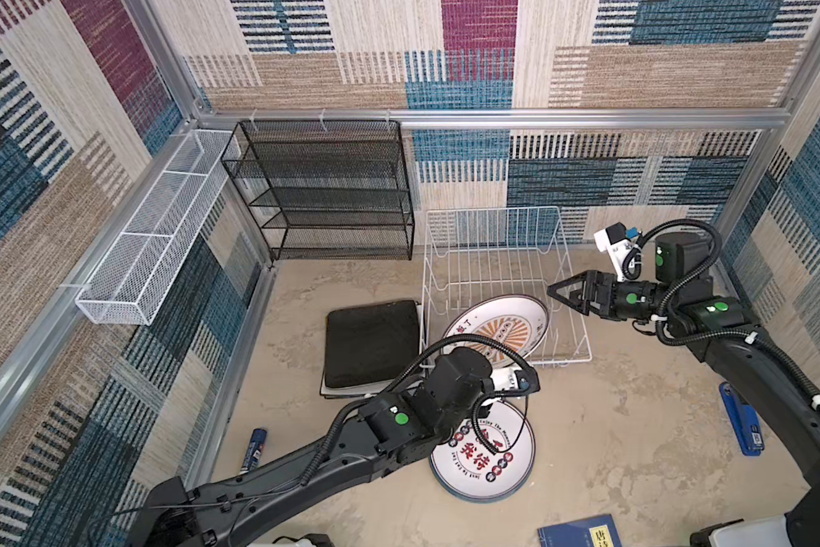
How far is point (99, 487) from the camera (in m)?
0.712
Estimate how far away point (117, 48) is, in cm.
75.6
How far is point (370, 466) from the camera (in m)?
0.503
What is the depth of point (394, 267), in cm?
123.9
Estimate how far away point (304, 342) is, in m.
1.067
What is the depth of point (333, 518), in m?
0.823
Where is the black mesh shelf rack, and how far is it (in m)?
(318, 190), 1.114 m
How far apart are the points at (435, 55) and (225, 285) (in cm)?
68.2
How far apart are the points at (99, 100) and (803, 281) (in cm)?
128.8
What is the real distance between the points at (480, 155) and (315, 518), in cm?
80.1
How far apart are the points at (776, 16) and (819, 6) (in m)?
0.073
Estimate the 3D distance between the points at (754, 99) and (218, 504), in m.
1.134
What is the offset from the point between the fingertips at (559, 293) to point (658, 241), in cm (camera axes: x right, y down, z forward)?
10.8, -6.9, -13.7
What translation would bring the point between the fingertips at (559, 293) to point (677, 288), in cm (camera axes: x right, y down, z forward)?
12.2, -0.6, -16.6
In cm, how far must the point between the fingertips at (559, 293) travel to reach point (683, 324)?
22.6
